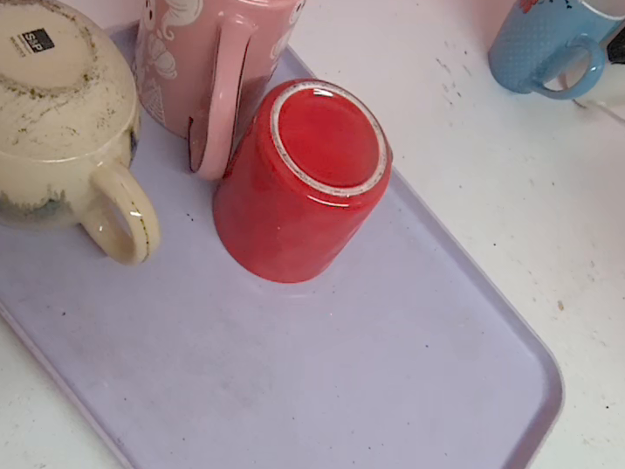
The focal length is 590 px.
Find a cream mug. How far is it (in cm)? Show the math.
Position in the image: (27, 109)
Endpoints: (13, 208), (99, 28)
Span in pixels = √((99 − 13)² + (208 − 28)²) = 199 px
Physical span ≈ 9.1 cm
Distance from the camera = focal length × physical span ÷ span in pixels = 590 × 9.1 ÷ 199 = 27.0 cm
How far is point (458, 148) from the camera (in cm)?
49.4
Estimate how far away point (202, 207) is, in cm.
37.4
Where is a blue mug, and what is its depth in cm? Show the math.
Position in the image: (546, 22)
Endpoints: (518, 1), (605, 46)
Span in pixels = √((605 − 518)² + (46 − 1)²) = 98 px
Physical span ≈ 8.0 cm
Distance from the camera = focal length × physical span ÷ span in pixels = 590 × 8.0 ÷ 98 = 48.2 cm
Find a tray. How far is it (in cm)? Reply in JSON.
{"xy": [285, 454], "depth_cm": 33.2}
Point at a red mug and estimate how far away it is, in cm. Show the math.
Position in the image: (311, 183)
Endpoints: (238, 150), (369, 217)
Span in pixels = √((369 − 238)² + (217 − 150)²) = 147 px
Physical span ≈ 8.0 cm
Distance from the camera = focal length × physical span ÷ span in pixels = 590 × 8.0 ÷ 147 = 32.1 cm
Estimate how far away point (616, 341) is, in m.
0.48
